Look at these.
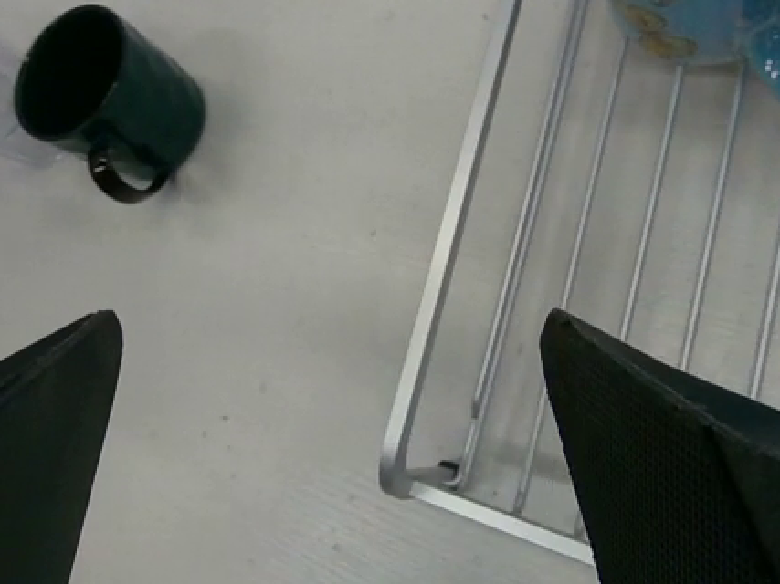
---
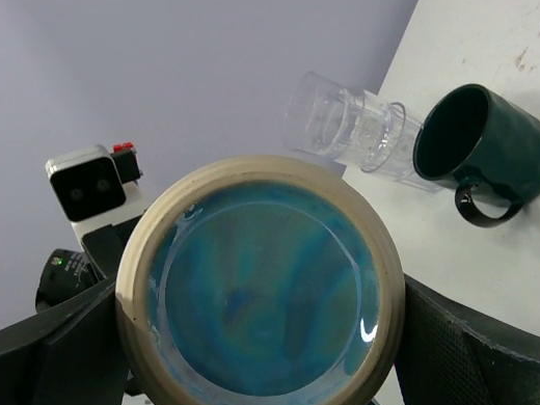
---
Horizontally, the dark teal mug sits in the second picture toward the right.
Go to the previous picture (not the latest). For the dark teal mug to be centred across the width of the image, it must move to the right.
